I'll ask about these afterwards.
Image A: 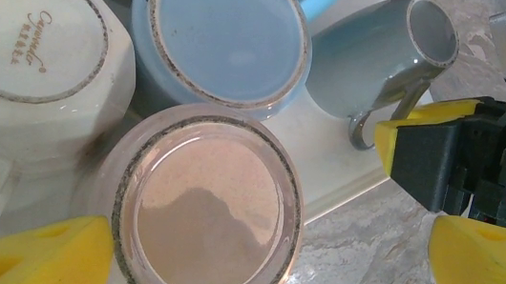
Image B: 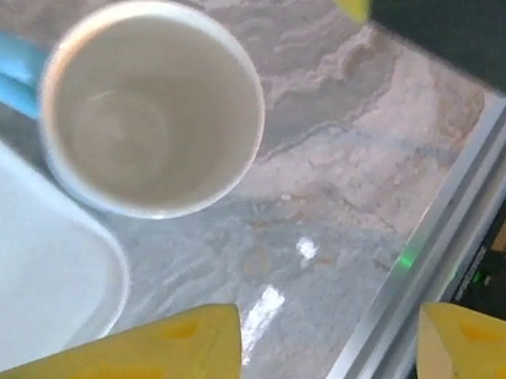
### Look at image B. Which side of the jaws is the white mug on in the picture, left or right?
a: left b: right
a: left

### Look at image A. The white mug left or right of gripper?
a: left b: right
a: left

